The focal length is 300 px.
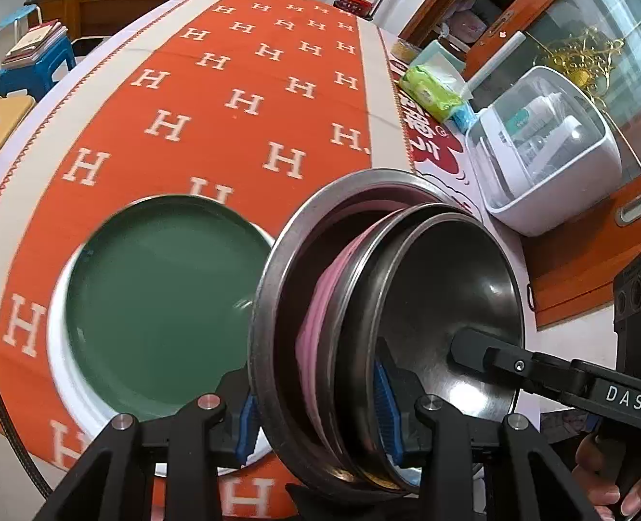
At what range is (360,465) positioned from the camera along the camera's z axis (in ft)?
0.275

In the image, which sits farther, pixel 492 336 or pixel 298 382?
pixel 492 336

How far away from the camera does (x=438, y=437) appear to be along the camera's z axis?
0.196 ft

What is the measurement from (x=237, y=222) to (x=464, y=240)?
0.542 ft

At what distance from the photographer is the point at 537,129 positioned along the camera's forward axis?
403 mm

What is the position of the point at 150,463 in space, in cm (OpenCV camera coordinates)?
(-4.9, 5.8, 6.0)

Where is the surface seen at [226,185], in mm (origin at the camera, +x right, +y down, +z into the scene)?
(-96, -78, 287)

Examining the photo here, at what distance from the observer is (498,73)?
60.3 centimetres

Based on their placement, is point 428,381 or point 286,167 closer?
point 428,381

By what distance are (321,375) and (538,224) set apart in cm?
55.3

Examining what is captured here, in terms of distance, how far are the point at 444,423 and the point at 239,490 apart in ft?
0.674

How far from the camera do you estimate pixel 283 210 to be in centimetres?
30.3

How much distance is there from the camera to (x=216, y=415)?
0.230 feet

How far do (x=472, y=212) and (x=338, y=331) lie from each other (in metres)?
0.465

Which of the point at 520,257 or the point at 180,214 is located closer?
the point at 180,214

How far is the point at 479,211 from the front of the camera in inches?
18.47

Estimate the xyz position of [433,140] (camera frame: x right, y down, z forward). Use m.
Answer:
(0.215, -0.230, 0.505)

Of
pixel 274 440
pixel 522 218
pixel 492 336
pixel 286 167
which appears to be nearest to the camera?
pixel 274 440

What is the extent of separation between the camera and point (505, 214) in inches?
17.52

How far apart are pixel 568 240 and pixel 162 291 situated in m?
0.633

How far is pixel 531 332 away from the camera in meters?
0.415

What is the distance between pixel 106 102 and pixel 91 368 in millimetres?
320

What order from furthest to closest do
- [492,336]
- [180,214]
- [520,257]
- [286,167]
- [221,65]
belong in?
1. [520,257]
2. [221,65]
3. [286,167]
4. [180,214]
5. [492,336]
